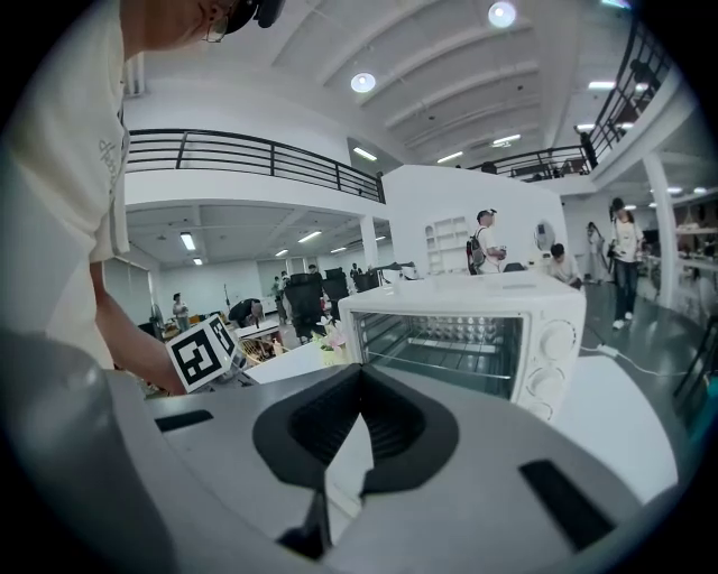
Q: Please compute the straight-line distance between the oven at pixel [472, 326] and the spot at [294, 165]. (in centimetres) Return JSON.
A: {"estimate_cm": 373}
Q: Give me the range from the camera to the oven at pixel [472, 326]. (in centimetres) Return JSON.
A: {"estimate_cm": 41}
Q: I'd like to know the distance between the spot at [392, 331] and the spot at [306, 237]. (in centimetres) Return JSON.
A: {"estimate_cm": 499}
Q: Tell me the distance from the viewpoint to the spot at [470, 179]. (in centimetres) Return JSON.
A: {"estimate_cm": 286}
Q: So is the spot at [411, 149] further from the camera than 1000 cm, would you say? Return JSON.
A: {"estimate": false}
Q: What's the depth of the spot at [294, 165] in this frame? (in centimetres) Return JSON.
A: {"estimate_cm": 277}
